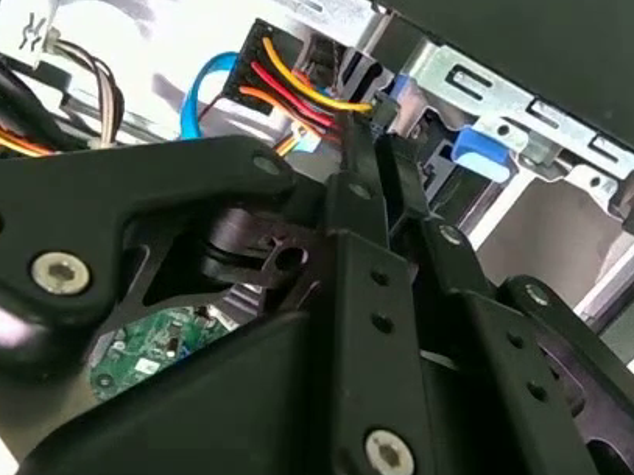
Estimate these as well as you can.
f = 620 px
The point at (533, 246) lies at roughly 26.4 cm from the camera.
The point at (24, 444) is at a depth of 6.5 cm.
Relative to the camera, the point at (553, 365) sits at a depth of 11.2 cm.
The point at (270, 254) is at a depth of 11.2 cm.
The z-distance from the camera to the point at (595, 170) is 17.9 cm.
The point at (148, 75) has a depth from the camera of 31.4 cm.
